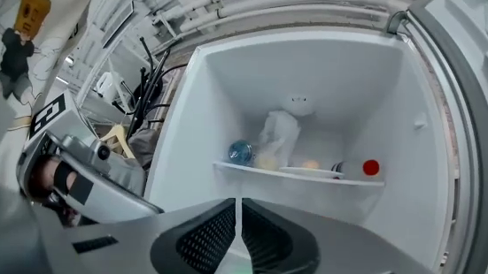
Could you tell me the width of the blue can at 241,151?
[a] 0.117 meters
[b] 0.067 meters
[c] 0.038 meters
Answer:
b
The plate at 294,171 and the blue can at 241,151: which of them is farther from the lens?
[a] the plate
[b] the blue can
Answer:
b
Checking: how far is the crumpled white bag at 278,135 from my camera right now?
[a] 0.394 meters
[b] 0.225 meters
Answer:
a
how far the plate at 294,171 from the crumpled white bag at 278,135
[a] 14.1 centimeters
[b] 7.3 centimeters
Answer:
a
